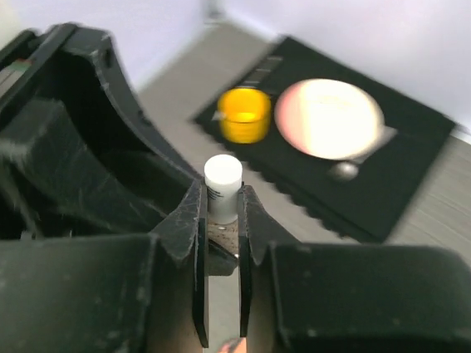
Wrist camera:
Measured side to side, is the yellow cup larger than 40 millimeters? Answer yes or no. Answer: Yes.
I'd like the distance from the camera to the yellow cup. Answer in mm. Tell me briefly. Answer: The depth of the yellow cup is 690 millimeters.
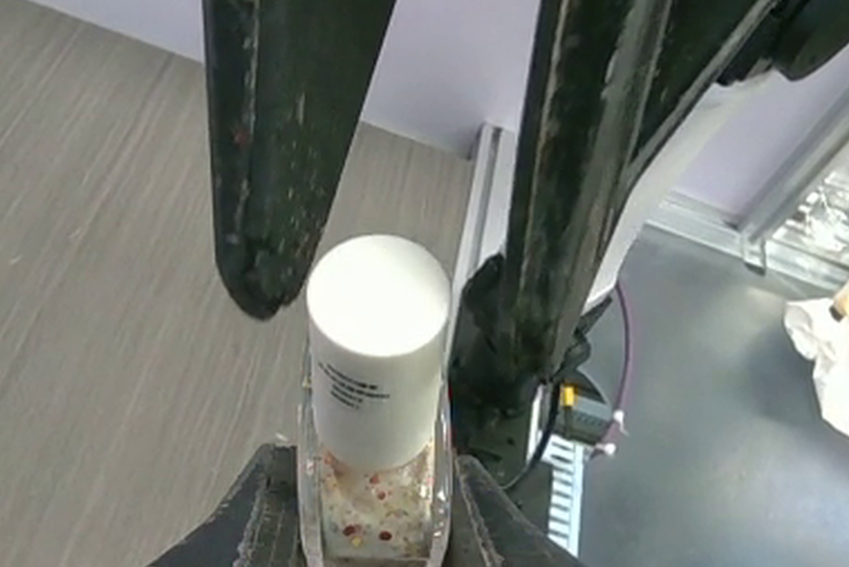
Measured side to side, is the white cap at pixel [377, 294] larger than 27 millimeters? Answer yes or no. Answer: No.
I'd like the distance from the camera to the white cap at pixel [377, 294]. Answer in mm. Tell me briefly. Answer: The depth of the white cap at pixel [377, 294] is 93 millimeters.
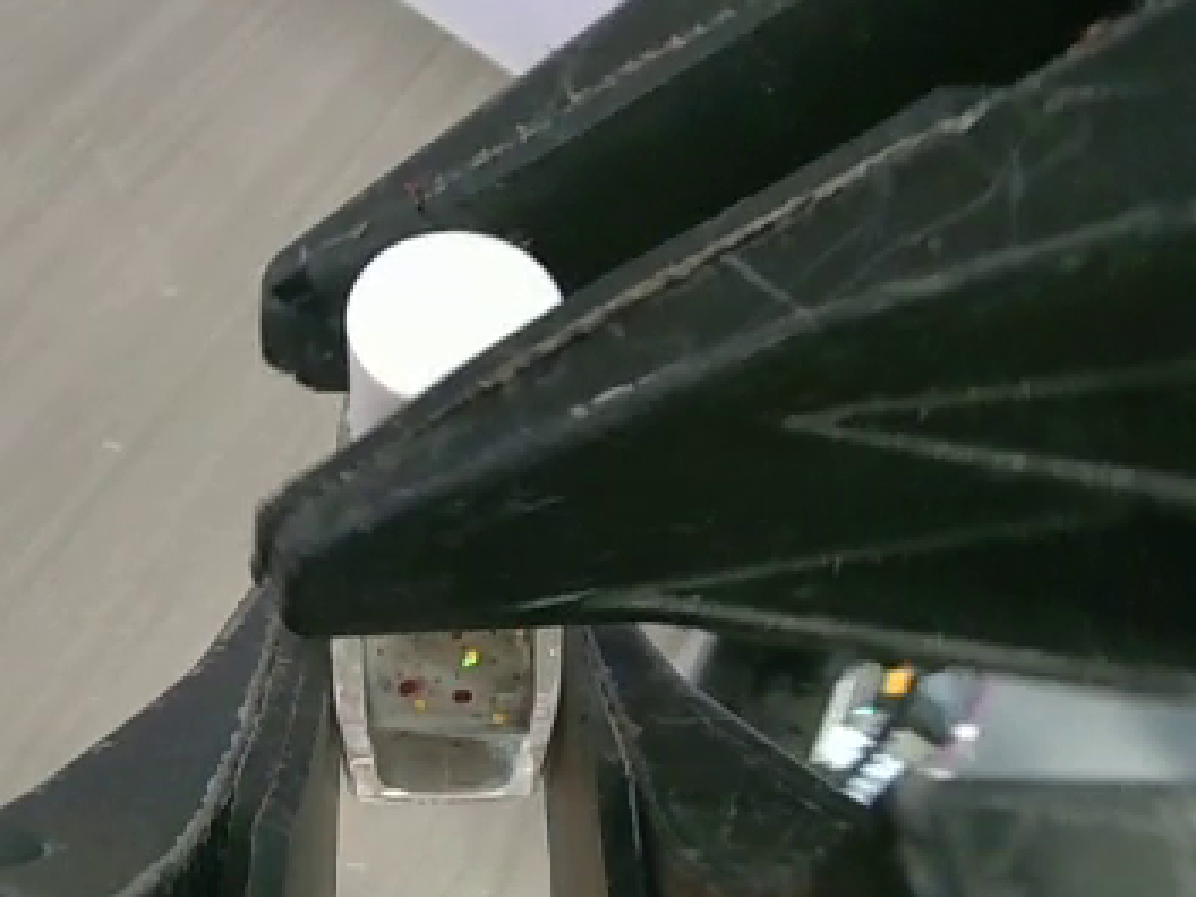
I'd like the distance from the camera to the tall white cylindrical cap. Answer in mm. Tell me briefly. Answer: The depth of the tall white cylindrical cap is 96 millimeters.
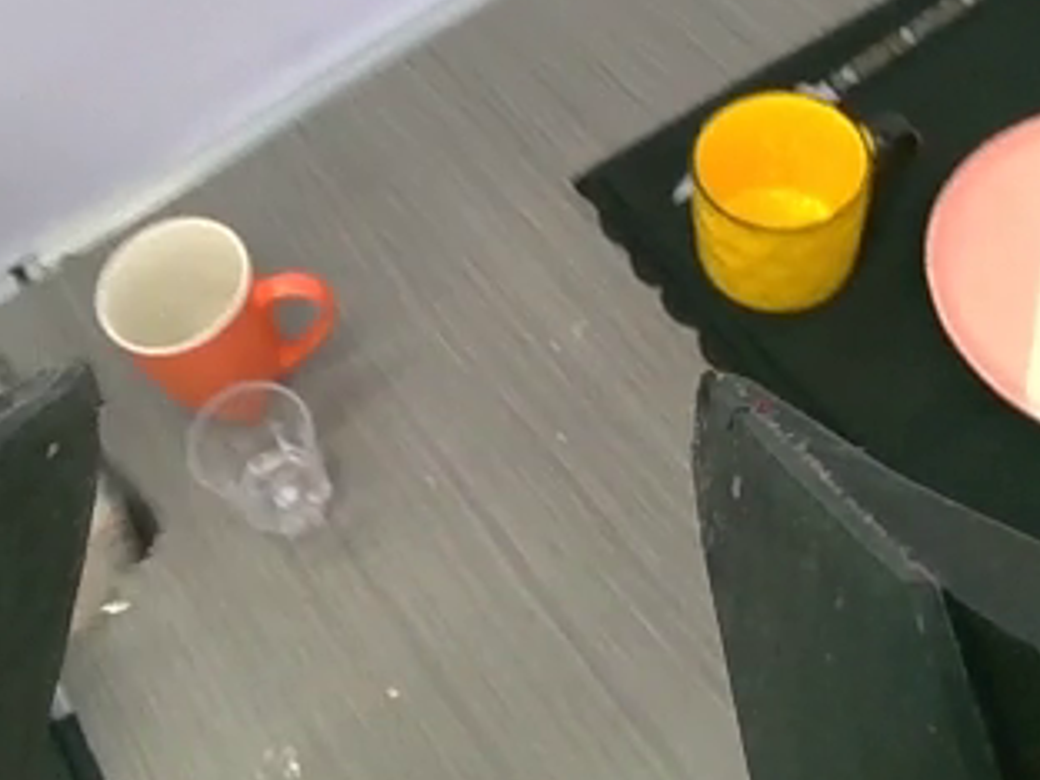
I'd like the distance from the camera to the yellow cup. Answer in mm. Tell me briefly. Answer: The depth of the yellow cup is 702 millimeters.
